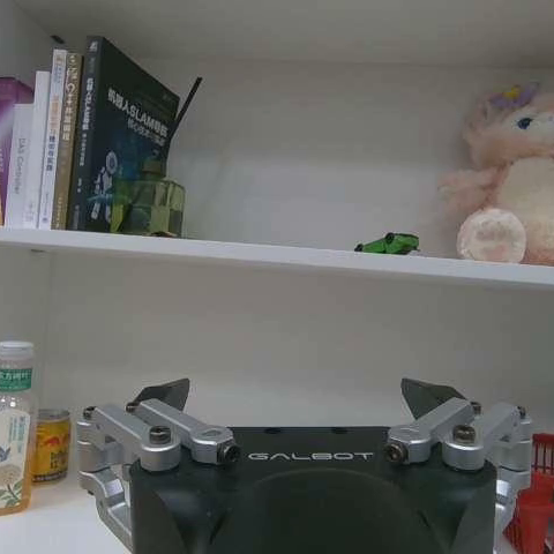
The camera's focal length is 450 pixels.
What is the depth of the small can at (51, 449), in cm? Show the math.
Actual size ≈ 9.6 cm
Edges: (49, 480), (55, 409)
Size in the image = √((55 - 49)² + (480 - 409)²) = 71 px
Depth = focal length × actual size / size in the image = 450 × 9.6 / 71 = 60.8 cm
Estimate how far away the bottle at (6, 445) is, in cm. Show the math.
Actual size ≈ 20.9 cm
Edges: (1, 515), (14, 340)
Size in the image = √((14 - 1)² + (515 - 340)²) = 175 px
Depth = focal length × actual size / size in the image = 450 × 20.9 / 175 = 53.7 cm
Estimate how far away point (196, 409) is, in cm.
74.2
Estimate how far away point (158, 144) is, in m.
0.72
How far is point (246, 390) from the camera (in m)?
0.73
